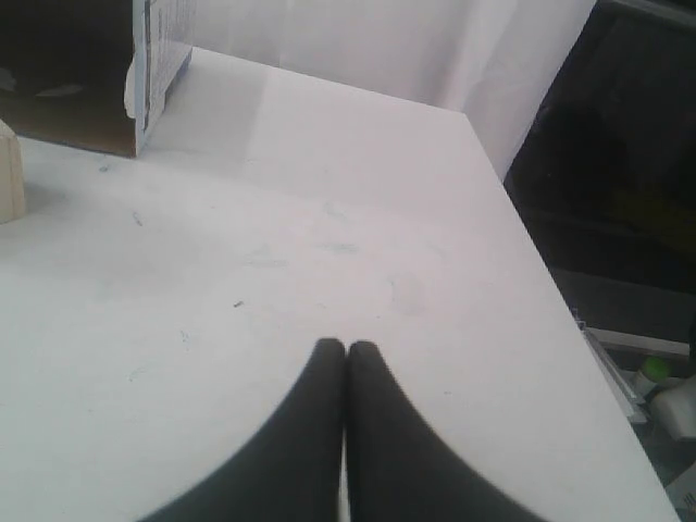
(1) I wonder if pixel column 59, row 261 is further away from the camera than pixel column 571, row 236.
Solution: Nope.
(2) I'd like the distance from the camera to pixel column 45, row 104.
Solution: About 0.42 metres.
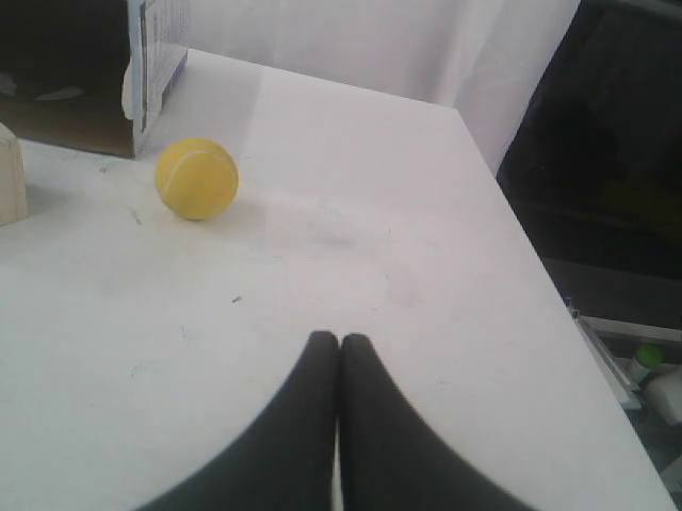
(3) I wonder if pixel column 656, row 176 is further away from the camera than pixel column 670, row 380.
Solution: Yep.
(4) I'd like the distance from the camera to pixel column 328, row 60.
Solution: About 0.78 metres.
